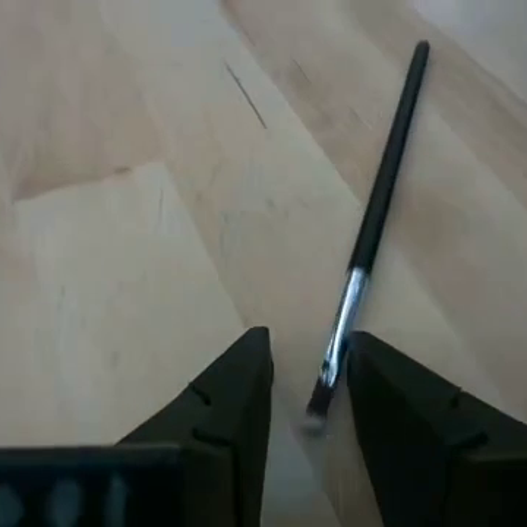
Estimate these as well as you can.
Is the tool tip left of the brush at pixel (384,191)? Write 1 for yes and 0 for no.
1
How far is the brush at pixel (384,191) from where the picture was taken? Tell me briefly.
The brush at pixel (384,191) appears at a camera distance of 5 inches.
